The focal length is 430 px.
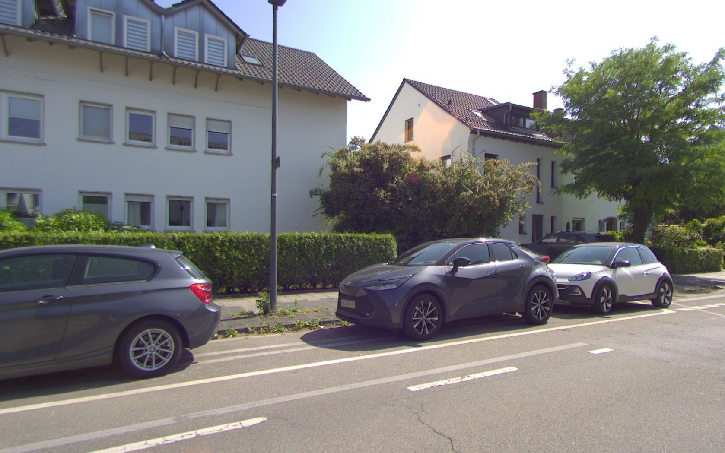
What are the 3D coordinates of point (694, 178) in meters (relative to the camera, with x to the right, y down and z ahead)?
(13.97, -1.92, 17.65)

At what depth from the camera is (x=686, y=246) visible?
19.8m

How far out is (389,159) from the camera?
570 inches

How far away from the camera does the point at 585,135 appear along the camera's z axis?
62.5 ft

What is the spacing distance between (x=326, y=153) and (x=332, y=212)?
7.78ft

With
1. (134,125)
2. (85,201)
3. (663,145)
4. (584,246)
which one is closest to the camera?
(584,246)

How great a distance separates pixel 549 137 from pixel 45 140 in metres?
22.7

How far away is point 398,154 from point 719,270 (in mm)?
15369

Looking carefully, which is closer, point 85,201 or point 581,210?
point 85,201

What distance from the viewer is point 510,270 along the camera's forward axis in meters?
7.48

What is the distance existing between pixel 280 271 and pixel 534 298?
6058 mm

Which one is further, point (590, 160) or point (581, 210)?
point (581, 210)

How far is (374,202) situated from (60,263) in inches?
399

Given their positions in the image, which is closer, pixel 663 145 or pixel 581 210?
pixel 663 145

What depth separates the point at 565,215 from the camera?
2441 centimetres

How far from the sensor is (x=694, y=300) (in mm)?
9583

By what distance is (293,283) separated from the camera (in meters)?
10.2

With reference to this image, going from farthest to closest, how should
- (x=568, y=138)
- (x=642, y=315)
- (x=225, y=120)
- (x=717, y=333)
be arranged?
(x=568, y=138) → (x=225, y=120) → (x=642, y=315) → (x=717, y=333)

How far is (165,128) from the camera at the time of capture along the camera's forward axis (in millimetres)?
14758

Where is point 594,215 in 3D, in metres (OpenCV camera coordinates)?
(14.56, -0.68, 26.38)

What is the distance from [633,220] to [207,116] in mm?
19507

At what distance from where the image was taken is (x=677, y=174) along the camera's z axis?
17.2 m

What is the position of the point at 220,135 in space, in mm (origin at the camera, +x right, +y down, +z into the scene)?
(-5996, -3688, 18148)
